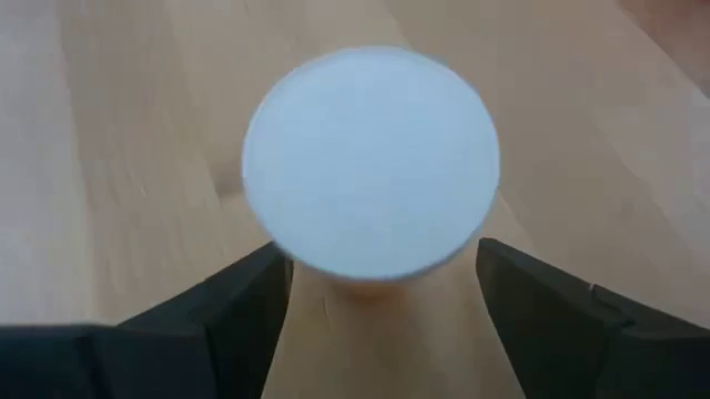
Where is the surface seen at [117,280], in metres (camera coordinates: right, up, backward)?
(-0.084, -0.029, -0.126)

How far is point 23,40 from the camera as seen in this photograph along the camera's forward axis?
0.17m

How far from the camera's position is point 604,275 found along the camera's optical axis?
12.0cm

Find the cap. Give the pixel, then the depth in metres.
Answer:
(372, 161), 0.072 metres

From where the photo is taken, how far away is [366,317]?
119mm

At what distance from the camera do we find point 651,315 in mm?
62

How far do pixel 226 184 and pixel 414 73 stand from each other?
8.9 centimetres

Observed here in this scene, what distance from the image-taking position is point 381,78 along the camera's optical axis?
3.07 inches

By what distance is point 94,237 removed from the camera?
0.13 meters

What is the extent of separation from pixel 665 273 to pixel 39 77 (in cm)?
26.3

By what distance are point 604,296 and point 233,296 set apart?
0.07 meters

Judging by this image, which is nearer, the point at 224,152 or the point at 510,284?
the point at 510,284

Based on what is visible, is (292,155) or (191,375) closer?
(191,375)

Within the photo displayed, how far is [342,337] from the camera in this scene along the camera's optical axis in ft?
0.38

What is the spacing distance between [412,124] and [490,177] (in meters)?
0.02

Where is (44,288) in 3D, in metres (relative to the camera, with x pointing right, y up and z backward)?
(-0.110, -0.032, -0.127)

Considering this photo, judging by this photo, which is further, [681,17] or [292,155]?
[681,17]

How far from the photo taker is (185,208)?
0.14 metres
